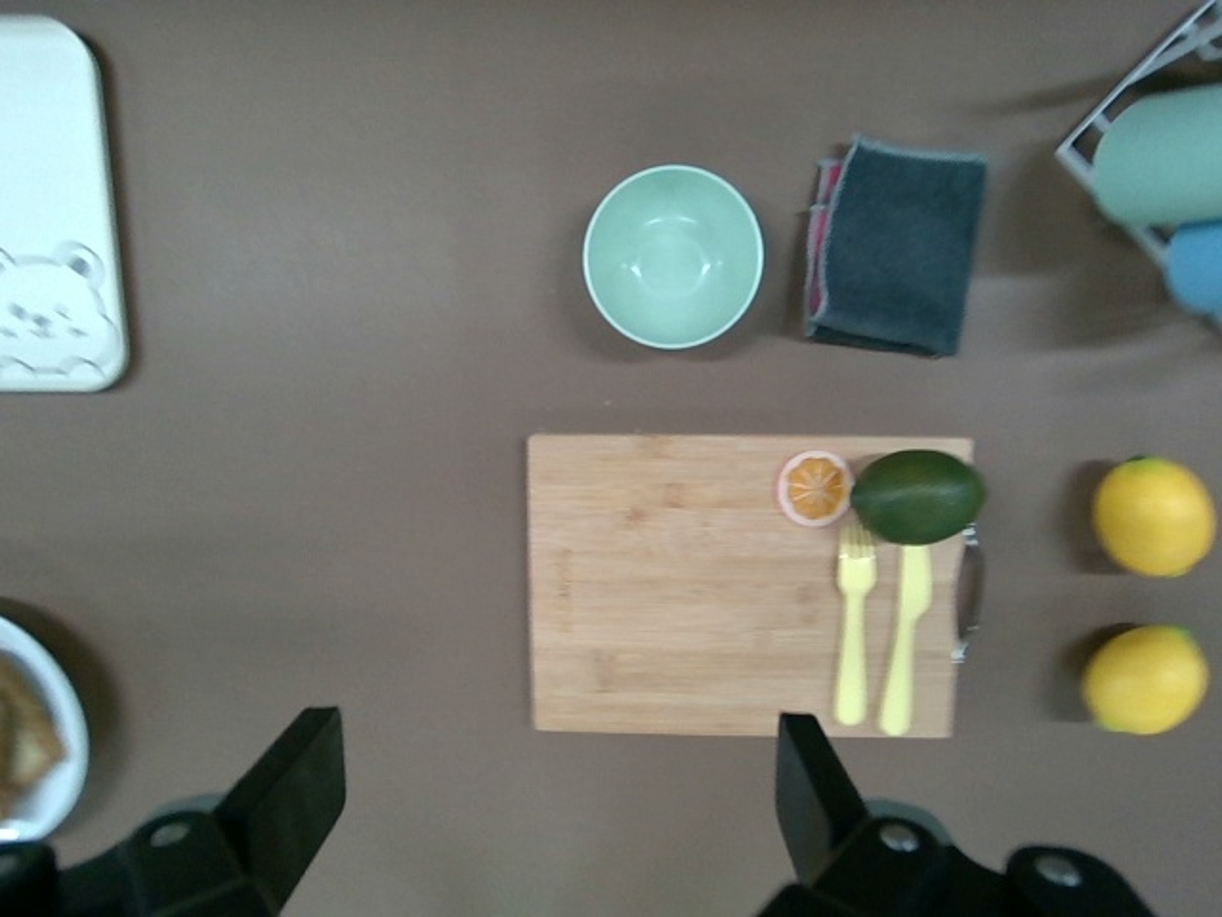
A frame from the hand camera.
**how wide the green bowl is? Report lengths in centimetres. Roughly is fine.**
approx. 12 centimeters

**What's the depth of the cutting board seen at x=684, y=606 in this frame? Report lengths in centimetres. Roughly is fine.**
approx. 57 centimeters

